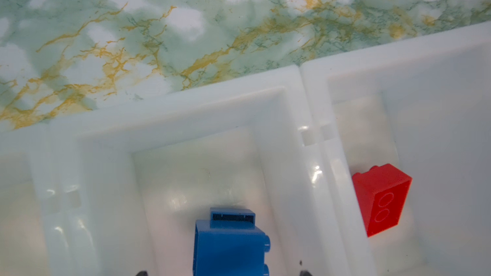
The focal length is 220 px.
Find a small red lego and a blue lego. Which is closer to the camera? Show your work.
Small red lego: pixel (382, 186), depth ≈ 15.6 cm
Blue lego: pixel (231, 246), depth ≈ 12.2 cm
Depths: 12.2 < 15.6
Closer to the camera: blue lego
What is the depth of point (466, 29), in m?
0.118
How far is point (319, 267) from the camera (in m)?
0.114
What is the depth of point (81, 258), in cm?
9.5
